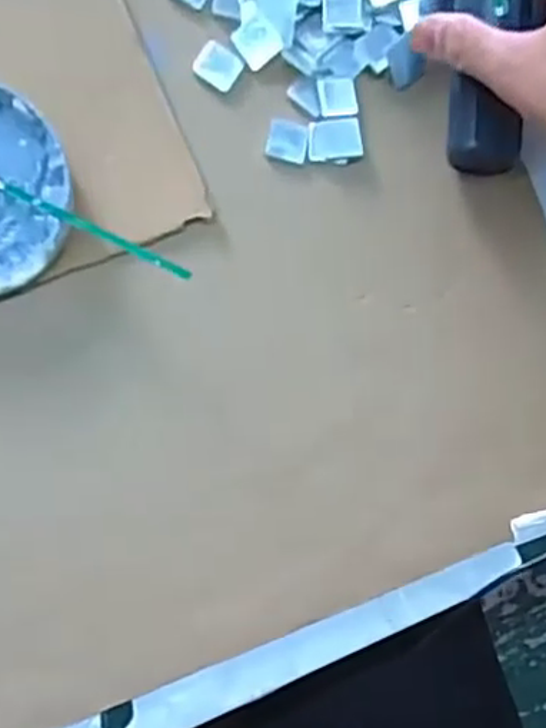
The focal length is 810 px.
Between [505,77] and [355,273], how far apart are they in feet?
0.362

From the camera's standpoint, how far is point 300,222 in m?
0.444

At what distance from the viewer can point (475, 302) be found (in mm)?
436

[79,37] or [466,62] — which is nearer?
[466,62]

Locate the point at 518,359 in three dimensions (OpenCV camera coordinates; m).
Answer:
(0.132, 0.000, 0.435)

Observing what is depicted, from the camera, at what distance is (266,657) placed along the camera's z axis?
1.266ft

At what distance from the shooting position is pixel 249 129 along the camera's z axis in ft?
1.502

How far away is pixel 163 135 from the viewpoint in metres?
0.453

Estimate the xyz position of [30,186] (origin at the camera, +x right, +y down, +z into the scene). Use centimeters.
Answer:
(-11.4, -7.9, 43.3)

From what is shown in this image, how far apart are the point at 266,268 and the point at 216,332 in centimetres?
4.2

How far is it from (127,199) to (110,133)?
1.39 inches

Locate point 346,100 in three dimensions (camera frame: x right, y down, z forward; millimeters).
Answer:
(41, -130, 461)

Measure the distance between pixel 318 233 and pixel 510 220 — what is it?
0.346 ft

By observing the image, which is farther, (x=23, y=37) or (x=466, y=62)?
(x=23, y=37)

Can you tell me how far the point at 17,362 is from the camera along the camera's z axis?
426 millimetres

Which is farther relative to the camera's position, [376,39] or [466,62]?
[376,39]

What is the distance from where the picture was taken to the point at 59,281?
16.76 inches

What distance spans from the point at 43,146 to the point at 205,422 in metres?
0.151

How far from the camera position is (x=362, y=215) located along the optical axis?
0.445 m

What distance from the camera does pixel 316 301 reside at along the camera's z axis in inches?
17.03

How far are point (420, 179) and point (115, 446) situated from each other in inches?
8.35
